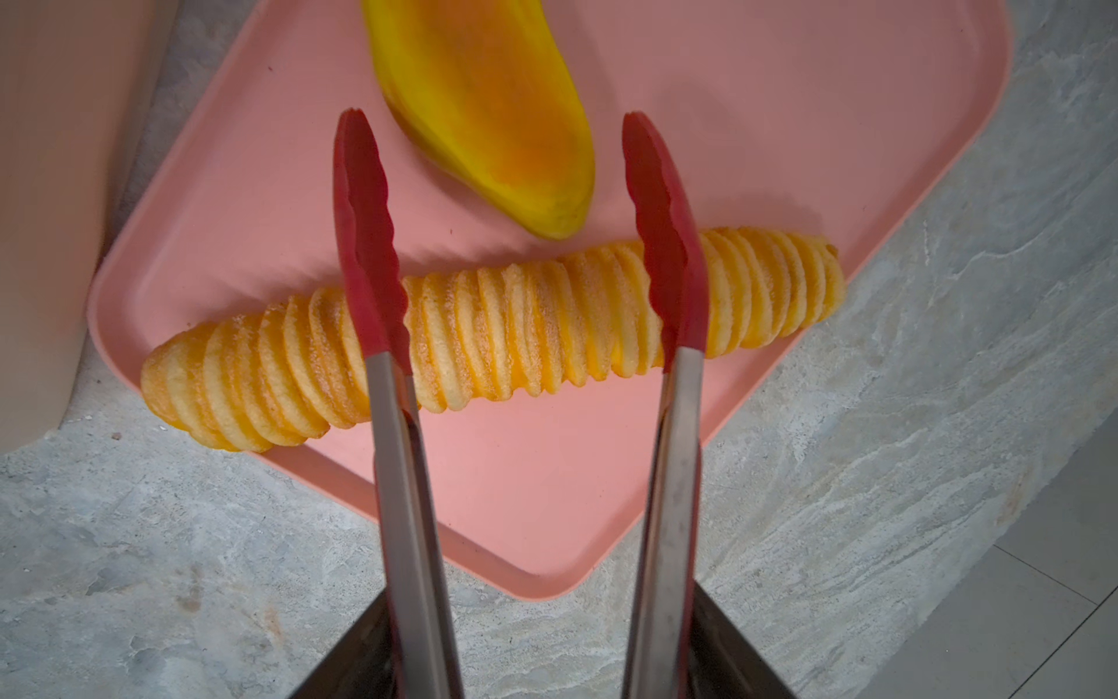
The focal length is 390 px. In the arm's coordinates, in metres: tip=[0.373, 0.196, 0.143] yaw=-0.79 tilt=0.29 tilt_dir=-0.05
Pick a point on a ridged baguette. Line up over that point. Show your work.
Ridged baguette: pixel (496, 338)
Going straight down, the gripper lands at: (494, 408)
Error right in the image: about -0.001 m
Error up in the image: about 0.042 m
Image right, in the arm's axes = (cos(yaw), sin(yaw)) = (cos(-0.79), sin(-0.79)) = (0.704, -0.710)
Image up, in the arm's axes = (-sin(yaw), cos(yaw)) = (0.710, 0.704)
Move = error right * image right + error up * image up = -0.001 * (0.704, -0.710) + 0.042 * (0.710, 0.704) = (0.029, 0.030) m
Goal = tip + move = (0.373, 0.196) + (0.029, 0.030) = (0.402, 0.226) m
Distance to move = sqrt(0.029^2 + 0.030^2) = 0.042 m
Lined up to begin with (within 0.02 m)? 0.042 >= 0.02, so no
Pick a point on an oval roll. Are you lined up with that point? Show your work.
Oval roll: pixel (489, 109)
Going straight down, the gripper lands at: (494, 408)
Error right in the image: about -0.003 m
Error up in the image: about 0.117 m
Image right, in the arm's axes = (cos(yaw), sin(yaw)) = (cos(-0.79), sin(-0.79)) = (0.704, -0.710)
Image up, in the arm's axes = (-sin(yaw), cos(yaw)) = (0.710, 0.704)
Move = error right * image right + error up * image up = -0.003 * (0.704, -0.710) + 0.117 * (0.710, 0.704) = (0.081, 0.084) m
Goal = tip + move = (0.373, 0.196) + (0.081, 0.084) = (0.454, 0.280) m
Distance to move = sqrt(0.081^2 + 0.084^2) = 0.117 m
Lined up (within 0.02 m)? 0.117 >= 0.02, so no
